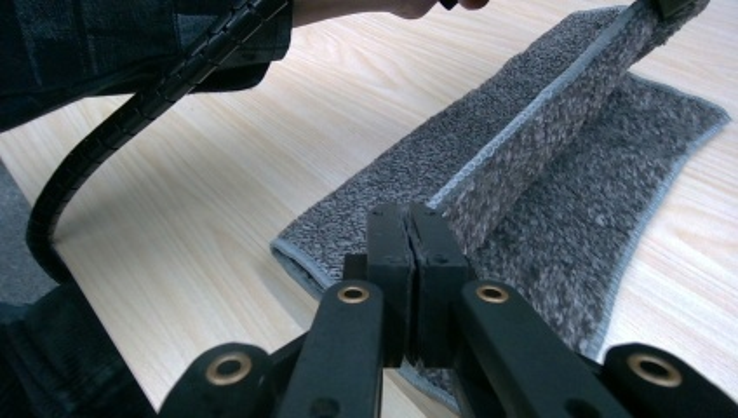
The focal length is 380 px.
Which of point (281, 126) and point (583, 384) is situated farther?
point (281, 126)

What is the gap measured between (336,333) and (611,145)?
0.257 m

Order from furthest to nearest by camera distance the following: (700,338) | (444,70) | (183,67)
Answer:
(444,70) → (700,338) → (183,67)

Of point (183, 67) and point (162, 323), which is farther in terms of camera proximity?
point (162, 323)

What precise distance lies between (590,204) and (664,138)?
0.293 ft

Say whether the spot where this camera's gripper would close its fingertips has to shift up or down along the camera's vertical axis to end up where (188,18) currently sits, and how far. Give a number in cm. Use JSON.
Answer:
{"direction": "up", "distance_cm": 8.1}

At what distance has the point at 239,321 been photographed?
0.598ft

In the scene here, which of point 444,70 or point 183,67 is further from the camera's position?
point 444,70

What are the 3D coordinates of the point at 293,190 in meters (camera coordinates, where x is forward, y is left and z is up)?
(0.232, 0.046, 0.011)

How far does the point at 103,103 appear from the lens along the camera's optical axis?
0.949ft

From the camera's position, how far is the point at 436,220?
96 millimetres

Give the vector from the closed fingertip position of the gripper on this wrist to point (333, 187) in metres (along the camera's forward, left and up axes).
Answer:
(0.121, 0.030, 0.020)

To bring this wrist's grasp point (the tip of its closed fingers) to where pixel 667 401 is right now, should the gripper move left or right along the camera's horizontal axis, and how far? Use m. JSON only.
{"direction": "right", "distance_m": 0.030}

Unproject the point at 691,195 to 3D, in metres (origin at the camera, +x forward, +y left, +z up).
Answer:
(0.221, -0.191, 0.007)

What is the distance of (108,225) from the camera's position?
220 mm

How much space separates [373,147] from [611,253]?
0.496 feet

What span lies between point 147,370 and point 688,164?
0.325 meters

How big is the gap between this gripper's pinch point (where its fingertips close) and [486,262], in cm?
10.0

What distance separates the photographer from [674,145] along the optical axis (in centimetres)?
24.7

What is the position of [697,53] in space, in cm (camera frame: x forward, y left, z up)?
(31.4, -27.4, 13.0)

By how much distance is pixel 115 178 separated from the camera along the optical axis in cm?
24.2

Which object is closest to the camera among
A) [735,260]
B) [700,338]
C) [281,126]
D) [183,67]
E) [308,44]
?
[183,67]

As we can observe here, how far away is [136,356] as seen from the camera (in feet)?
0.568

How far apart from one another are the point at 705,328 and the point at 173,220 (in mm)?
279

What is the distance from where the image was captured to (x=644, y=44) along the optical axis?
8.72 inches

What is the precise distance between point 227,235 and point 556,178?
0.197m

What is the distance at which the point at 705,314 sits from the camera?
0.584 feet
